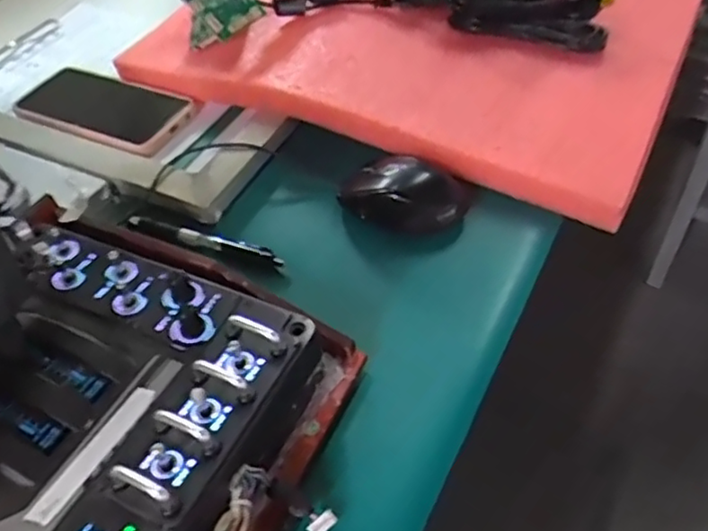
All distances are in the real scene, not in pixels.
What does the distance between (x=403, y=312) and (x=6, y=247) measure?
24.9 centimetres

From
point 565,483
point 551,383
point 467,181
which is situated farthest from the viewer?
point 565,483

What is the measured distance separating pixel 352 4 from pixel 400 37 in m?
0.066

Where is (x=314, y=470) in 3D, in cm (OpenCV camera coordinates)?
(-2.3, 11.8, 37.4)

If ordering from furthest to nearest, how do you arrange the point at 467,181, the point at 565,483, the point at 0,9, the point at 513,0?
the point at 565,483
the point at 0,9
the point at 513,0
the point at 467,181

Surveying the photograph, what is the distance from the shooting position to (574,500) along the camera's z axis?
1.409 metres

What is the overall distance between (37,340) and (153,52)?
0.371 m

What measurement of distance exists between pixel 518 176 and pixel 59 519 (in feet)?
1.227

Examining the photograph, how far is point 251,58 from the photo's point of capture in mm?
589

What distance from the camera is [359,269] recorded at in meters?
0.480

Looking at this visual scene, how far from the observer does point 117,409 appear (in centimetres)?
33.6

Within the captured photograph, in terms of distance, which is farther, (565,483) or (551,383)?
(565,483)

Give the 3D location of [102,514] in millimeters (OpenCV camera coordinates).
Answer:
(-115, 114, 295)

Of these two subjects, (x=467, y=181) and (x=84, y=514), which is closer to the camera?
(x=84, y=514)

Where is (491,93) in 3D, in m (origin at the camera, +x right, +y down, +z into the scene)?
(0.117, -0.146, 0.551)

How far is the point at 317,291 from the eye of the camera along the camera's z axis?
0.471 metres

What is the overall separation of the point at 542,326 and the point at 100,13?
0.824 m

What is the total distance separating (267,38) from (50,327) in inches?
14.43

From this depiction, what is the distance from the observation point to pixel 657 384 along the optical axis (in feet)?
4.275

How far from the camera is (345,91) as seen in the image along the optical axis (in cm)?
55.3

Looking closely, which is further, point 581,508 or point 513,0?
point 581,508

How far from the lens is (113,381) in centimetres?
34.6

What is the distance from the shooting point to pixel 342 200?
0.513 m
